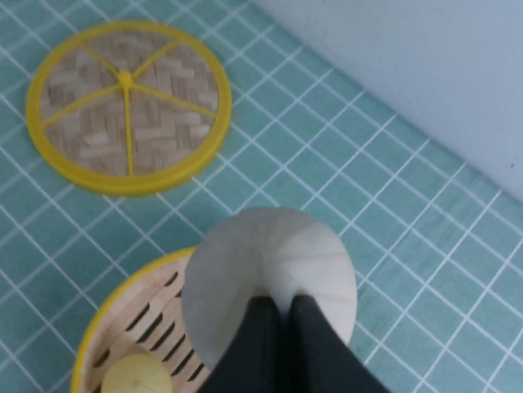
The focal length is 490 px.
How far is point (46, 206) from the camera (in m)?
0.53
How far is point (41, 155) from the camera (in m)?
0.54
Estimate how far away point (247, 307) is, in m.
0.12
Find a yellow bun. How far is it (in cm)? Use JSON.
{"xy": [138, 375], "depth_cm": 39.8}
